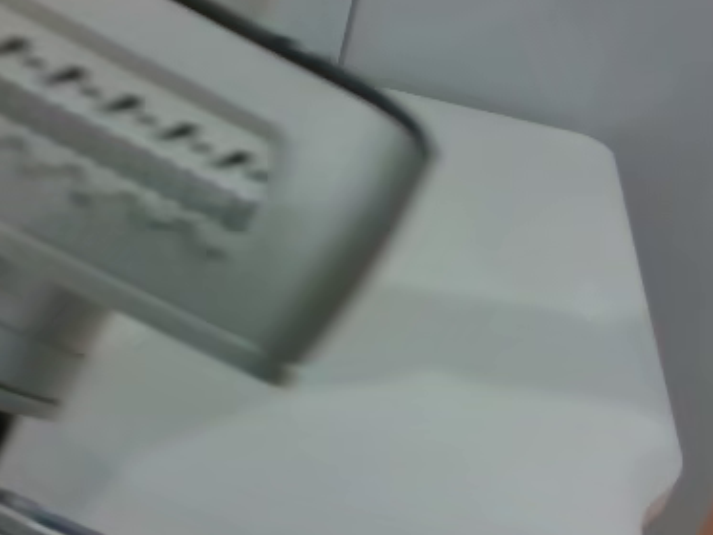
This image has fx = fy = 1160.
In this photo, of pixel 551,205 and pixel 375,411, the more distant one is pixel 551,205.
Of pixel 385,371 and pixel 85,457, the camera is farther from pixel 385,371.
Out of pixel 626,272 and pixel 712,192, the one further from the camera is pixel 712,192.
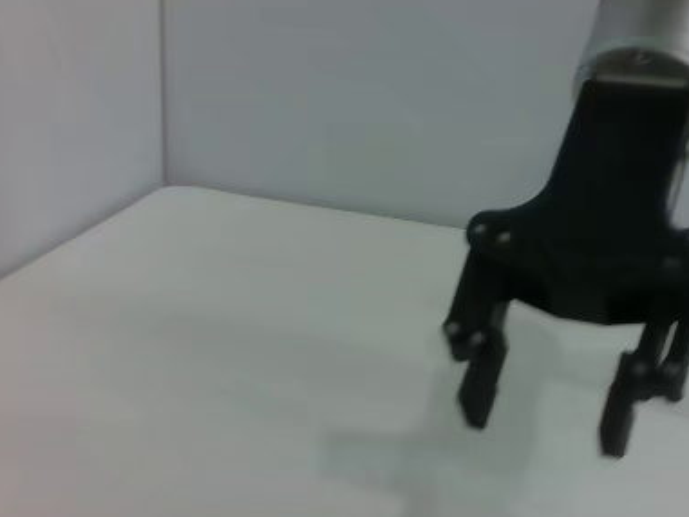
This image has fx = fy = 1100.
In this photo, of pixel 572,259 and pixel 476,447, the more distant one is pixel 476,447.
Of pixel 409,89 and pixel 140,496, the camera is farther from pixel 409,89.
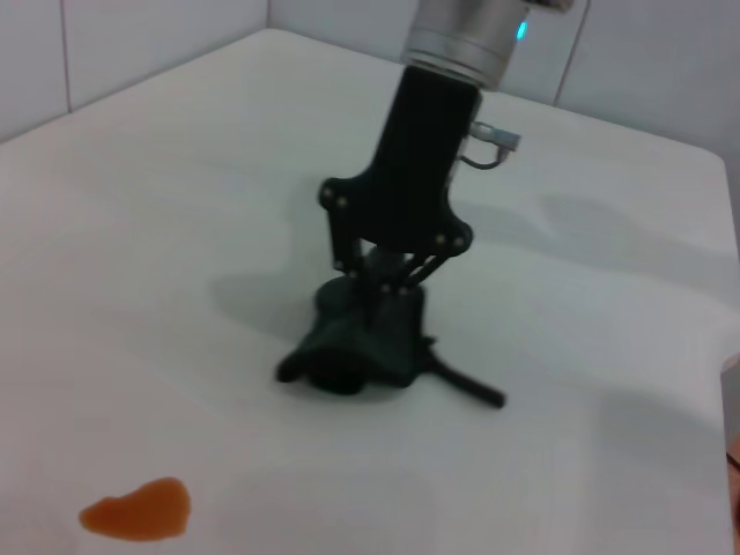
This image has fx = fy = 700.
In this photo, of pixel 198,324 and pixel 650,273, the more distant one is pixel 650,273.
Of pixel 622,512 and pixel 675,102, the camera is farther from pixel 675,102.
